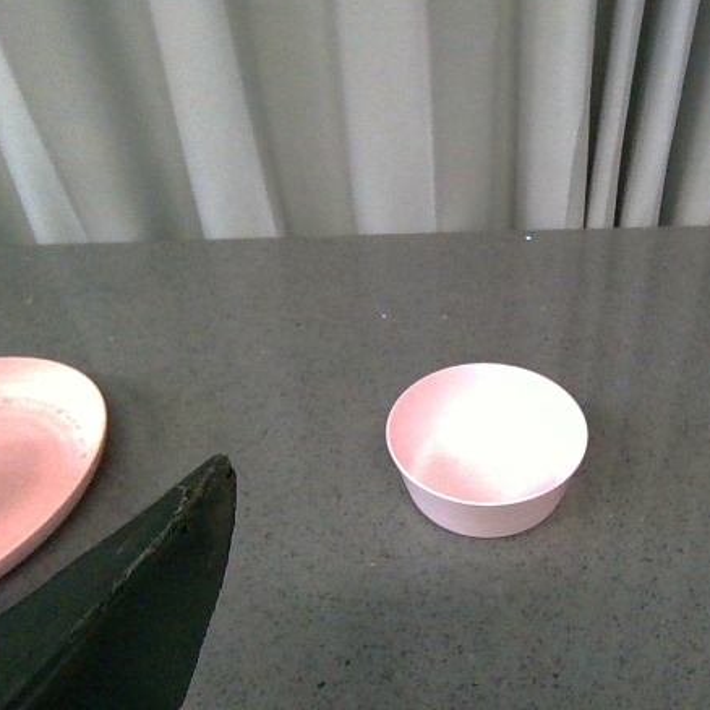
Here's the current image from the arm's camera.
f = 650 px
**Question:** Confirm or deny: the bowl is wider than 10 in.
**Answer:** No.

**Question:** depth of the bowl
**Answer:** Approx. 16.9 in.

